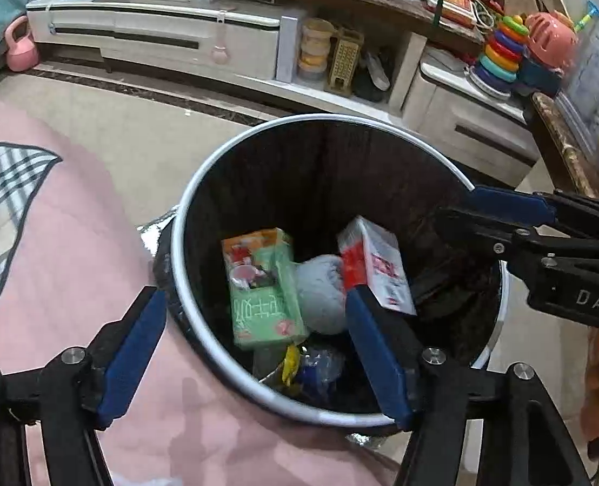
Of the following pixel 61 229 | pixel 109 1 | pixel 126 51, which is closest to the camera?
pixel 61 229

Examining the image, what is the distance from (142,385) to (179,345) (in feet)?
0.09

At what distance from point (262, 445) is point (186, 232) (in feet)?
0.37

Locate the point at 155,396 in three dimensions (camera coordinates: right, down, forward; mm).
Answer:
(-65, 75, 136)

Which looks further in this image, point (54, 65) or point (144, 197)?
point (54, 65)

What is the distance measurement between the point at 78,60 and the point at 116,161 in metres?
0.71

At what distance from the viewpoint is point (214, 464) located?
0.13 metres

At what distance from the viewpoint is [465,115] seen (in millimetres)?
805

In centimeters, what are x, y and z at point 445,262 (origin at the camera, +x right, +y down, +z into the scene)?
(11.2, 1.7, 24.0)

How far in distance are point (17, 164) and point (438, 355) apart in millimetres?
282

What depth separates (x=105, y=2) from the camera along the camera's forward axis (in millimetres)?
763

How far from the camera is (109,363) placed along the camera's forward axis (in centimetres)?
6.9

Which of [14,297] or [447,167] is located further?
[447,167]

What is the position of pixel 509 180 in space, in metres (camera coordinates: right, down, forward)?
(0.685, -0.175, 0.909)

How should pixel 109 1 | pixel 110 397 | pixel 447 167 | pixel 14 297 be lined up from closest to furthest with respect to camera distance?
pixel 110 397 < pixel 14 297 < pixel 447 167 < pixel 109 1

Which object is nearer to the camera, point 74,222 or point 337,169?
point 74,222

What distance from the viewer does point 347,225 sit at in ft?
0.97

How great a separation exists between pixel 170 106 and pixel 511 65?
1042 millimetres

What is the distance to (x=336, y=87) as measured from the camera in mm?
939

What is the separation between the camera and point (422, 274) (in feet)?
0.87

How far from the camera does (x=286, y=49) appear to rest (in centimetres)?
83.0

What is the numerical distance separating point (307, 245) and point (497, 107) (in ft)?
2.58

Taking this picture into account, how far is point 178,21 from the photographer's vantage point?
79.0 cm
